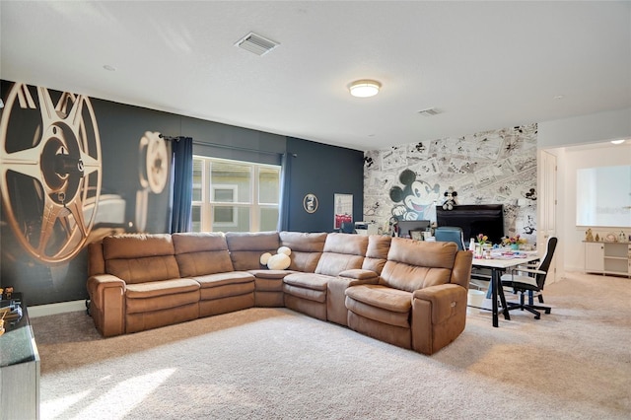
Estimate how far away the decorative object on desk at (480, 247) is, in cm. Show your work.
Edge pixels: (480, 233), (480, 258)
Actual span: about 32.5 cm
Span in pixels = 258 - 233 = 25 px
Focal length: about 340 px
Distance from the camera = focal length * actual span / span in pixels = 340 * 32.5 / 25 = 442.0 cm
